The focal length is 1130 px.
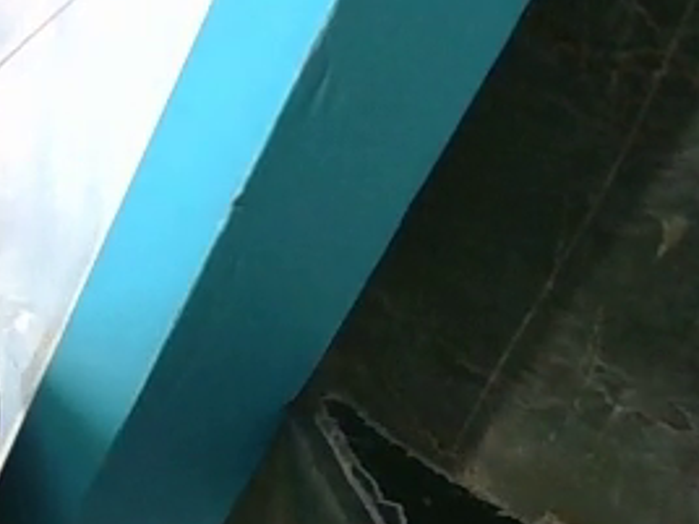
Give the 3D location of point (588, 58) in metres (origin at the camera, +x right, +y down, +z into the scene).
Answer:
(0.030, -0.027, 0.157)

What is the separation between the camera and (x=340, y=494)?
9.6 cm

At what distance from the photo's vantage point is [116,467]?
11.9cm

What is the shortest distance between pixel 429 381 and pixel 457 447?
1.1cm

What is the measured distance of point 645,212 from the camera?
0.150m

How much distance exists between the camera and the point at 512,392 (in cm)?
16.4

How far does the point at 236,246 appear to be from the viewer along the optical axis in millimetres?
110

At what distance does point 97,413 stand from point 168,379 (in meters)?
0.010

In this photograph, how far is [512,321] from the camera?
165 millimetres

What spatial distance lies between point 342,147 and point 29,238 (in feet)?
0.310

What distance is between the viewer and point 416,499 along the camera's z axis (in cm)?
9.6

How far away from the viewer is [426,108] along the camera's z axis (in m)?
0.112

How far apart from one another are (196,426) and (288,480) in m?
0.012

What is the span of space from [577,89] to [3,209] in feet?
0.339

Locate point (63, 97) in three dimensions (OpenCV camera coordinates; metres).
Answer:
(-0.049, -0.028, 0.189)

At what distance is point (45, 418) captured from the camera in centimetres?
12.8

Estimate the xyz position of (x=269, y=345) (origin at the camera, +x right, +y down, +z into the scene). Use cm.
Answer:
(-0.9, 0.9, 12.0)

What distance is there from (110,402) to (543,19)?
83mm
